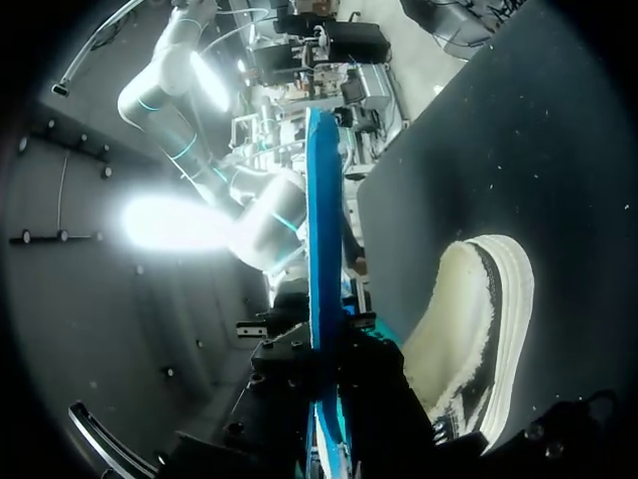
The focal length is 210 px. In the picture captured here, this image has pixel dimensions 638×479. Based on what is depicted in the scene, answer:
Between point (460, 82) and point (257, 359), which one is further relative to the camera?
point (460, 82)

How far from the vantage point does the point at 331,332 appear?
7.6 cm

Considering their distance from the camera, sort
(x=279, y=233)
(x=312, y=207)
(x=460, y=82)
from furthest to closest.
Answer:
(x=279, y=233)
(x=460, y=82)
(x=312, y=207)

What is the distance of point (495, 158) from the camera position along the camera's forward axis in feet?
0.390

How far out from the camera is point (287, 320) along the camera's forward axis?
0.698 ft

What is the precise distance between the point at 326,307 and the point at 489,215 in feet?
0.555

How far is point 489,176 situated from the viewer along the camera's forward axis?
133mm

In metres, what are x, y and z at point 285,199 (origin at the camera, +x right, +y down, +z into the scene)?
(-0.062, -0.075, 0.391)

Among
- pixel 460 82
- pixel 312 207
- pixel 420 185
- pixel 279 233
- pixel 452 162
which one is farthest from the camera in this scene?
pixel 279 233

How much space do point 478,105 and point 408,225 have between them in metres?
0.251

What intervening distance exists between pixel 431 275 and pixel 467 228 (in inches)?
4.74

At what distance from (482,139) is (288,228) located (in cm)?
33.7

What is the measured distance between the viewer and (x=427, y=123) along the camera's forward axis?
0.682 feet

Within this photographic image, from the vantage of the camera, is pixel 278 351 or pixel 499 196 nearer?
pixel 278 351

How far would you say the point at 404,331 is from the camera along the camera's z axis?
42.1 cm

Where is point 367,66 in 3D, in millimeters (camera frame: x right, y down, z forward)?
(421, -1506, 1369)

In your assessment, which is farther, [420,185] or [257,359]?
[420,185]

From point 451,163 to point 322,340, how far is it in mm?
215

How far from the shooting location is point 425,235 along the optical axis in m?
0.287

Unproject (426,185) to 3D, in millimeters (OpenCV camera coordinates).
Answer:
(146, -73, 257)

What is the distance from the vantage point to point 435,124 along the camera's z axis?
0.191 meters

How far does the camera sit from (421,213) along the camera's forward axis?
28.8cm

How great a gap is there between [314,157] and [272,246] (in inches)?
13.44
